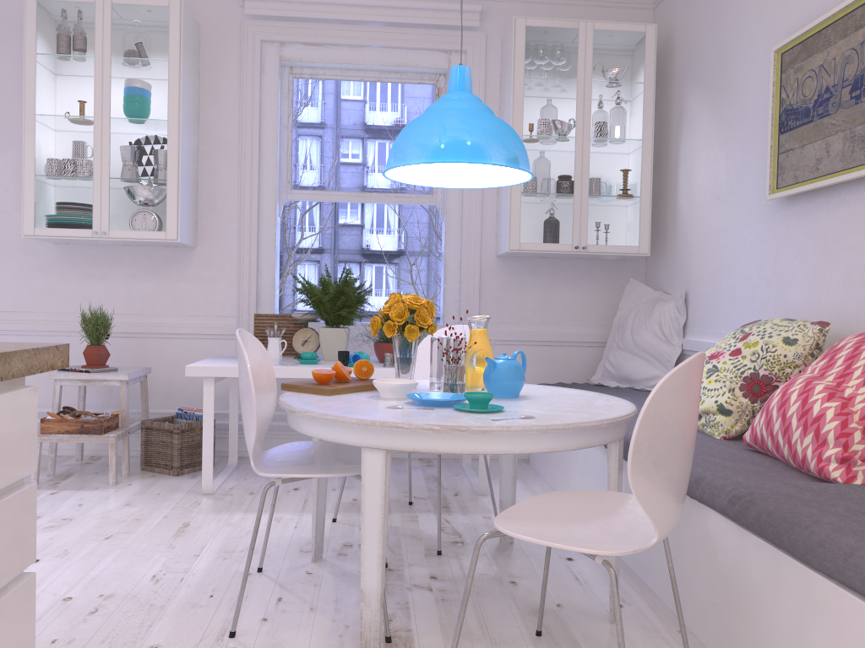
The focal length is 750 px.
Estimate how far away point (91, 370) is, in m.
3.975
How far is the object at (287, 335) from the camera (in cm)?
420.1
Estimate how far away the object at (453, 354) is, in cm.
245.5
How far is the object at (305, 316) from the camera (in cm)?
411.4
